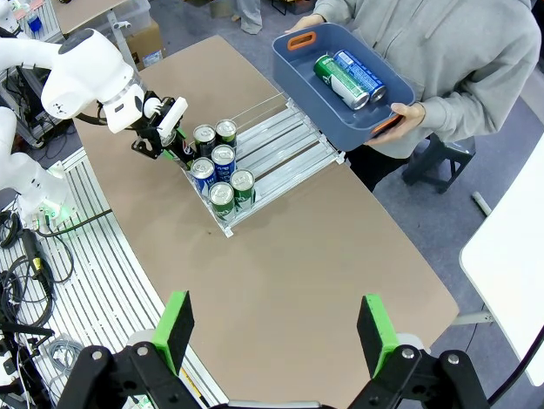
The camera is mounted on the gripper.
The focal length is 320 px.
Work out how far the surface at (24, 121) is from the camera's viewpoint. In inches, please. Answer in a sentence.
The surface at (24, 121) appears at a camera distance of 63.8 in.
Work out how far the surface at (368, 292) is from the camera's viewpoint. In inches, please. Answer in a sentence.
The surface at (368, 292) appears at a camera distance of 28.3 in.
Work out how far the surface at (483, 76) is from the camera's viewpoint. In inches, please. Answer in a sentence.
The surface at (483, 76) appears at a camera distance of 20.8 in.
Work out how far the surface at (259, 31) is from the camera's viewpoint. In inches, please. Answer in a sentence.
The surface at (259, 31) appears at a camera distance of 88.0 in.
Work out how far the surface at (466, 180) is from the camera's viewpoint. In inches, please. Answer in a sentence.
The surface at (466, 180) appears at a camera distance of 74.7 in.
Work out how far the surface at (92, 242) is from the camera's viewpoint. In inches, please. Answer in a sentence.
The surface at (92, 242) appears at a camera distance of 33.9 in.
